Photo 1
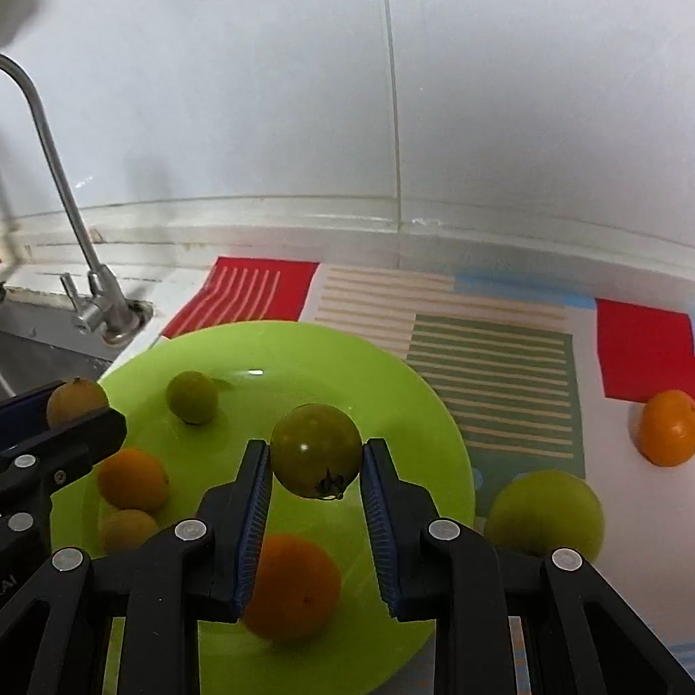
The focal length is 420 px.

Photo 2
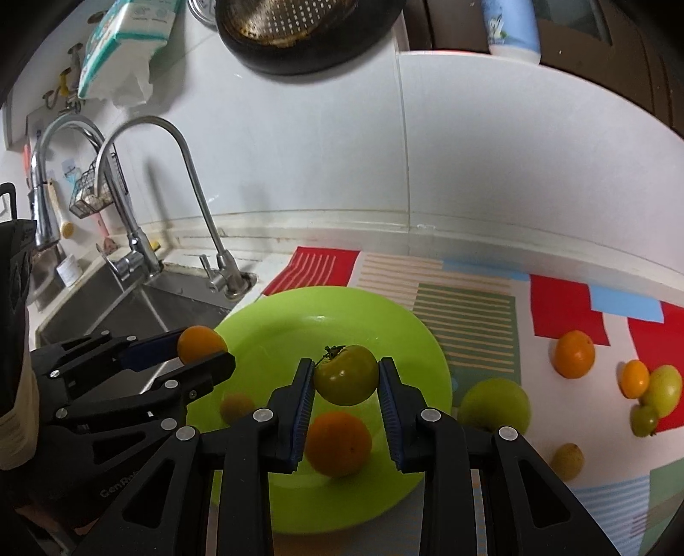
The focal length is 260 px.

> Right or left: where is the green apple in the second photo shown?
Right
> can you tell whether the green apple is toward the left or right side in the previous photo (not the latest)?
Right
